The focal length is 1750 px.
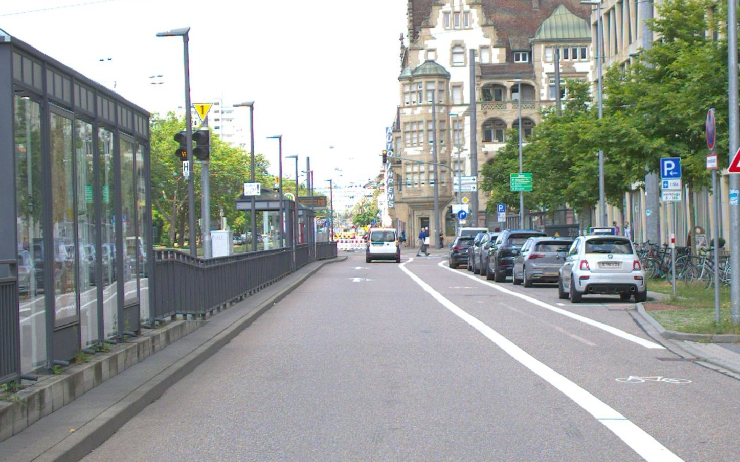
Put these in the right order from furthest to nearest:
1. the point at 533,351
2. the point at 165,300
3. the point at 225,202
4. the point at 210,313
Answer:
the point at 225,202 > the point at 210,313 > the point at 533,351 > the point at 165,300

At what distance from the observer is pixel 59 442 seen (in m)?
11.7

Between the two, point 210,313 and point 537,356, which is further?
point 210,313

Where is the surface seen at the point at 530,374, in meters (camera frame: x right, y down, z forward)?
(1.74, 1.55, 19.04)

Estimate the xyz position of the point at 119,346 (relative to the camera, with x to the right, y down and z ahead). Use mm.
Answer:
(-2429, 1112, 17020)

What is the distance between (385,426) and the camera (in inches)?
539

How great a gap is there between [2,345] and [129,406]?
2.41 m

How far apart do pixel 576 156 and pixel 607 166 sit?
43.3 feet

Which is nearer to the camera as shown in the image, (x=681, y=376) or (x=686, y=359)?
(x=681, y=376)

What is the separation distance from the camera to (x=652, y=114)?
49536mm

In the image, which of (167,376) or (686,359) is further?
(686,359)

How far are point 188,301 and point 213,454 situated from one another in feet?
36.6

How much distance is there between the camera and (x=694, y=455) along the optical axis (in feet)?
39.7

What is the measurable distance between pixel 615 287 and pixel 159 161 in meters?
18.9

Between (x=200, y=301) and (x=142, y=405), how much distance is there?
10.3 m

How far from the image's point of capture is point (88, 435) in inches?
479

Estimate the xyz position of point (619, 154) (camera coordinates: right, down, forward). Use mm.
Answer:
(7722, -2369, 54348)

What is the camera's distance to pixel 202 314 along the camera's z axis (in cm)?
2471

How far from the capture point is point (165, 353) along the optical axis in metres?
19.6

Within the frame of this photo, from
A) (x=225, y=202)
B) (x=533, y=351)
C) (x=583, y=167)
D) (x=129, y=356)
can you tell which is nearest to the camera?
(x=129, y=356)

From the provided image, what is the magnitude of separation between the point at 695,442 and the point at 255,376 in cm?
667

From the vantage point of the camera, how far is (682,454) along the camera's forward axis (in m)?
12.3

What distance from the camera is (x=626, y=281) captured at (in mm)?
38125
